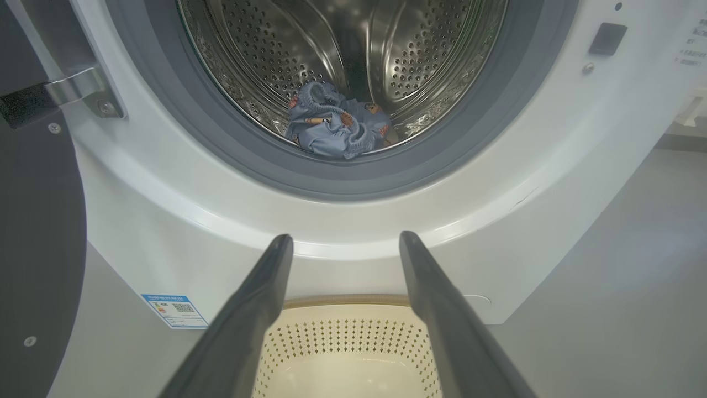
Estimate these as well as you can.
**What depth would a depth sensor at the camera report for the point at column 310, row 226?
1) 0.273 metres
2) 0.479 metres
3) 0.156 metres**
1)

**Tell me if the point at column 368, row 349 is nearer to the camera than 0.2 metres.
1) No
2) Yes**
1)

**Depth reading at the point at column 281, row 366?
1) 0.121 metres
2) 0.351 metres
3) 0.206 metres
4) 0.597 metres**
2)

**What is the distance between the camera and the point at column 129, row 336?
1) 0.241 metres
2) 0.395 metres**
2)

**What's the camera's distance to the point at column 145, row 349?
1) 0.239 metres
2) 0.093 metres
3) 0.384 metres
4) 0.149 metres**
3)

